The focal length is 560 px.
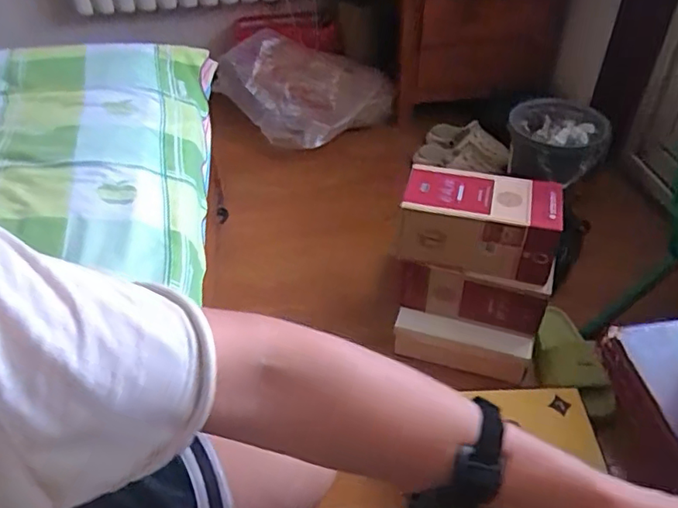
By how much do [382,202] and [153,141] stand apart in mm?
686

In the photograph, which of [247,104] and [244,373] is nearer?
[244,373]

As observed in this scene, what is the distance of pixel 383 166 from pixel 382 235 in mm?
200

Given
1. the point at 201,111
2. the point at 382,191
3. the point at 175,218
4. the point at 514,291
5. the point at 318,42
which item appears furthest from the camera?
the point at 318,42

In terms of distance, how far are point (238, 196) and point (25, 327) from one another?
144.7 cm

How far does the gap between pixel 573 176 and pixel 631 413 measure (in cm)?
57.0

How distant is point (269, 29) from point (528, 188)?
124.9 centimetres

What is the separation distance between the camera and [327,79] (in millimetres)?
1842

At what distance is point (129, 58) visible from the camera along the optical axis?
1.223 m

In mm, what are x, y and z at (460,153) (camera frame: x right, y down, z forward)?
(337, -278, 1553)

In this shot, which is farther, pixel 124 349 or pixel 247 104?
pixel 247 104

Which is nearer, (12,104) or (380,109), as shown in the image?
(12,104)

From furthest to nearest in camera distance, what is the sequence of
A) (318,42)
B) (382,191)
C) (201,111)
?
(318,42), (382,191), (201,111)

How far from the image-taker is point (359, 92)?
1.696 m

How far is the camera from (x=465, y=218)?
96.5 centimetres

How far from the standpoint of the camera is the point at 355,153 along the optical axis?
62.90 inches

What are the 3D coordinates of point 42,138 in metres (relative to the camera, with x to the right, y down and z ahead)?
(-0.552, -0.216, 1.043)

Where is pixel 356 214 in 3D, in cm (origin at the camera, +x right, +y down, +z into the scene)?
(4.9, -10.8, 155.4)

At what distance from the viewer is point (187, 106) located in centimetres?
117.8

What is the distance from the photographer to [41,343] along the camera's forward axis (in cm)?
25.3

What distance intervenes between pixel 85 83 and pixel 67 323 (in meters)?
1.049

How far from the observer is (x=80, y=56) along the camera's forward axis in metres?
1.218

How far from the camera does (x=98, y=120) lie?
109.0 centimetres
